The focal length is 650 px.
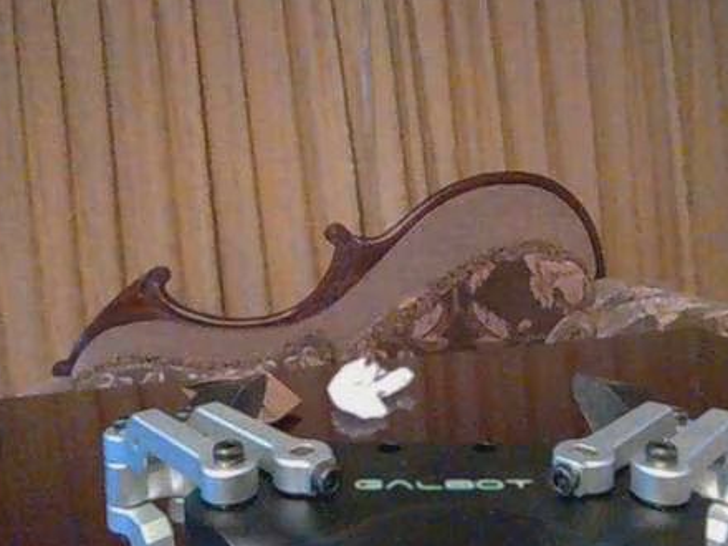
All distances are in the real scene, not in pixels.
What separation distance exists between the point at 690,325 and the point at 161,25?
2108 mm

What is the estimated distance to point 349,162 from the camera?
244.1cm

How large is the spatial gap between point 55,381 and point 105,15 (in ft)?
4.550

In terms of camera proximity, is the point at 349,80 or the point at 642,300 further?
the point at 349,80

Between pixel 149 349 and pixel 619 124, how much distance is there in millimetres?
1888

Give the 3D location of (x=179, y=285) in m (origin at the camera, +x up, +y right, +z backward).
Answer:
(-0.044, -0.703, -2.514)

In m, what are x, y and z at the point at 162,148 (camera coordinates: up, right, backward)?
(0.478, -0.762, -2.469)

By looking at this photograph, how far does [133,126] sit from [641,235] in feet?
6.616

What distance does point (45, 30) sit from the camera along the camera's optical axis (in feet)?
7.991

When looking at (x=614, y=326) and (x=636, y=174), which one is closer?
(x=614, y=326)

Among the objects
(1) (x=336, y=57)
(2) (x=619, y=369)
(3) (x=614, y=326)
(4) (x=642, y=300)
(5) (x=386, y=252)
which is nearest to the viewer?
(2) (x=619, y=369)

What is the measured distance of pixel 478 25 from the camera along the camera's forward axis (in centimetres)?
243.8

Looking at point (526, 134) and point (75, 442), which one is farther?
point (526, 134)

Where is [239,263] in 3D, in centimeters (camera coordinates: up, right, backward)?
(3.8, -47.7, -251.5)

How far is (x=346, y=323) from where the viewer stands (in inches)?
75.98

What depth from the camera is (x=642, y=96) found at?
2.453 m

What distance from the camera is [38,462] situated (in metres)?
0.580

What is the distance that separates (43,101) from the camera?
246.1 centimetres

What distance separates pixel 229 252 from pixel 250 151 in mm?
396

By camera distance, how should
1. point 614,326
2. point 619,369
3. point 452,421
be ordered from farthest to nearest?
1. point 614,326
2. point 619,369
3. point 452,421

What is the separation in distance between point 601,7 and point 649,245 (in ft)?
3.132

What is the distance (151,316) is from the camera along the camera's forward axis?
198.6 centimetres

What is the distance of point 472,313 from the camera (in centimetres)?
170.3
